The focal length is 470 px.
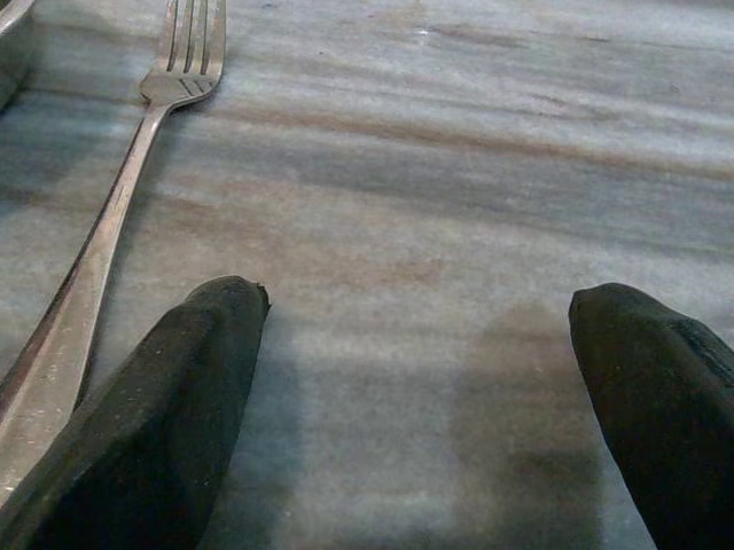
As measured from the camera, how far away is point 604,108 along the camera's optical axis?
0.160m

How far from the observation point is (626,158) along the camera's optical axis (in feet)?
0.474

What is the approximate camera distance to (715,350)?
68 millimetres

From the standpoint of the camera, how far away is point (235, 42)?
15.8 centimetres

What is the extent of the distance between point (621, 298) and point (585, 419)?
0.025m

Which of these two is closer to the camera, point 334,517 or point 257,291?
point 334,517

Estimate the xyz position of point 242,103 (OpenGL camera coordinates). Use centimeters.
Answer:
(-3.7, 4.9, -13.9)

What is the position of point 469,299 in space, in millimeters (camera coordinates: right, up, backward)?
(23, -7, -107)

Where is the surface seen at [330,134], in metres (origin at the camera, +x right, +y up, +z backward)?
(-0.011, 0.039, -0.135)

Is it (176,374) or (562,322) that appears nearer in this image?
(176,374)

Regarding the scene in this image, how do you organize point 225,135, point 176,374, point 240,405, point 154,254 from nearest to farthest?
point 176,374 < point 240,405 < point 154,254 < point 225,135

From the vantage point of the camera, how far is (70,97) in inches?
5.20

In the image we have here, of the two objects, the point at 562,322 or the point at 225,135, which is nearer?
the point at 562,322

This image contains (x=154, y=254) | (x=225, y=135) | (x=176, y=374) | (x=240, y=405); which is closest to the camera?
(x=176, y=374)

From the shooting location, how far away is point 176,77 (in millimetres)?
143

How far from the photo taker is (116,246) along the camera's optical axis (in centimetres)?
10.4

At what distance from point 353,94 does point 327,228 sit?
56mm

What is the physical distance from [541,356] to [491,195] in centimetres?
4.8

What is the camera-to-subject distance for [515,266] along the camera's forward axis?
4.50 inches

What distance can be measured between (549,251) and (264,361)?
75 millimetres

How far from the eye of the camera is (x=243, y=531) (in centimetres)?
7.6

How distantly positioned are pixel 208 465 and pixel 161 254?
0.172 feet
